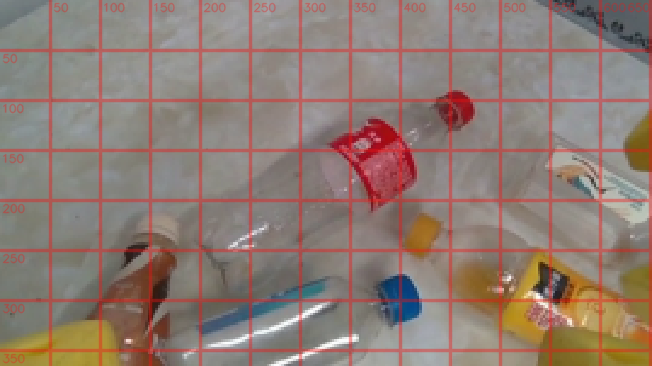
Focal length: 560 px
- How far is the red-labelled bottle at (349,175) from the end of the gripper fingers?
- around 30.5 centimeters
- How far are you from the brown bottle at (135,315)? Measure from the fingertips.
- around 28.5 centimeters
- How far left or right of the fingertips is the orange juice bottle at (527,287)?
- right 12.6 centimeters
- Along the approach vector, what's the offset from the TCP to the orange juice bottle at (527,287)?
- around 21.2 centimeters
